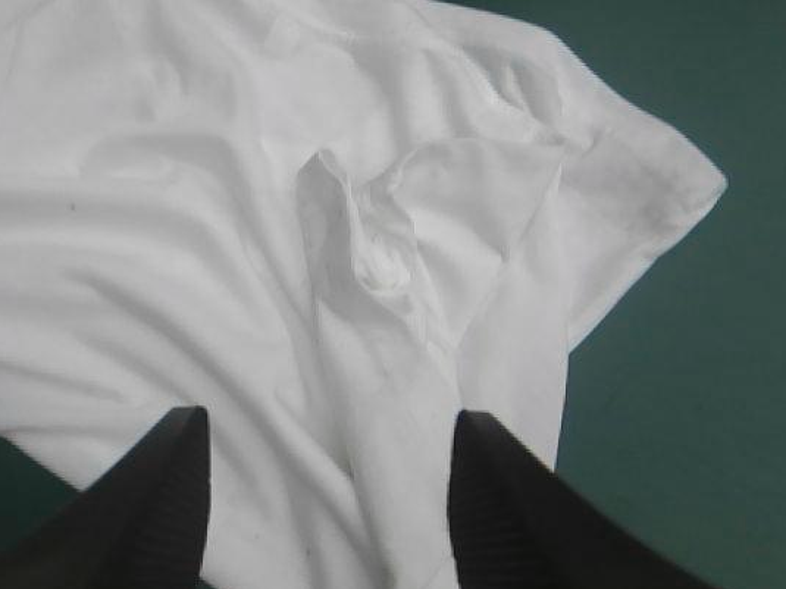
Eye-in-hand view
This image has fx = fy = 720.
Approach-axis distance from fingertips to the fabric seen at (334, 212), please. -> 8.8 inches.
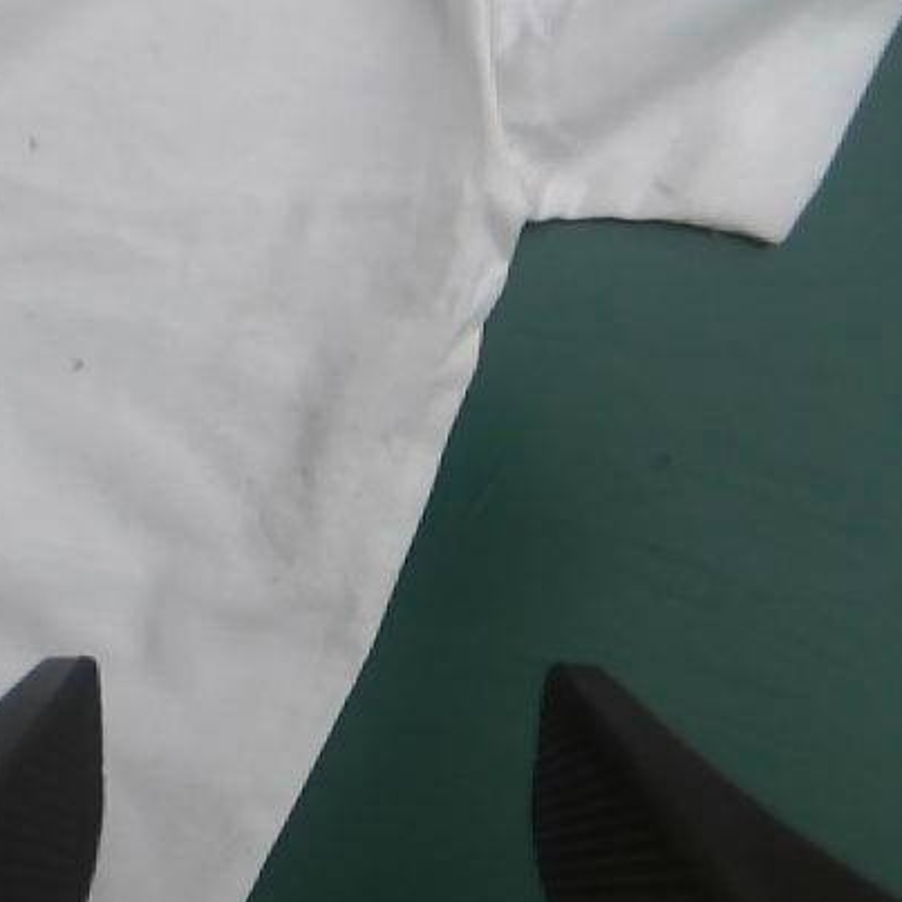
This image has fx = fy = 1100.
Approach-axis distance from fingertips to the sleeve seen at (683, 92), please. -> 6.2 inches.
